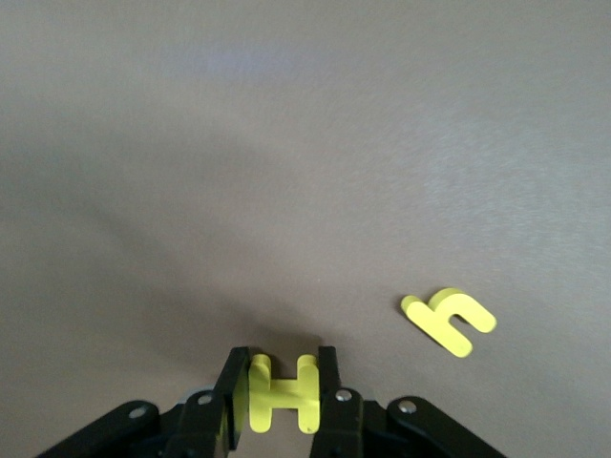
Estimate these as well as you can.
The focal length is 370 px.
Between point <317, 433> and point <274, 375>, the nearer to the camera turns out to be point <317, 433>.
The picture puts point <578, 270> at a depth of 16 cm.
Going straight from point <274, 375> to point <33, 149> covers 14 cm.
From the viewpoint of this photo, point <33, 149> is 15 cm away.
